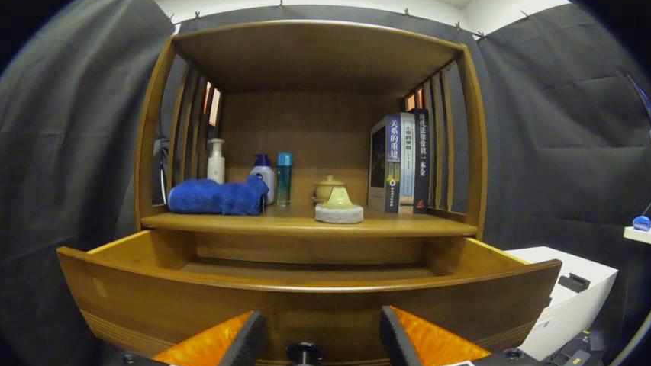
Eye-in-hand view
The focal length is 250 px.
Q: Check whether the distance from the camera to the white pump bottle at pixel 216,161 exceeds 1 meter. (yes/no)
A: No.
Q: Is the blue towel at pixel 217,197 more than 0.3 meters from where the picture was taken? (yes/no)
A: Yes.
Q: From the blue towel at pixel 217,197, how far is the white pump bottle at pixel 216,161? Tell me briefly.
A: Looks like 0.232 meters.
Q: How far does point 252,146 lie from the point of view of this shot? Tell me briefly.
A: Somewhere near 0.711 meters.
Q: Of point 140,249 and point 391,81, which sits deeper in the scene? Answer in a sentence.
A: I think point 391,81.
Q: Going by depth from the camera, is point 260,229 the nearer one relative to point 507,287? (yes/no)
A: No.
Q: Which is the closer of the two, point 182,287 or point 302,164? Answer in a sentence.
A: It looks like point 182,287 is nearer.
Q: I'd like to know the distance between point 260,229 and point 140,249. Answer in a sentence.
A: My estimate is 0.201 meters.
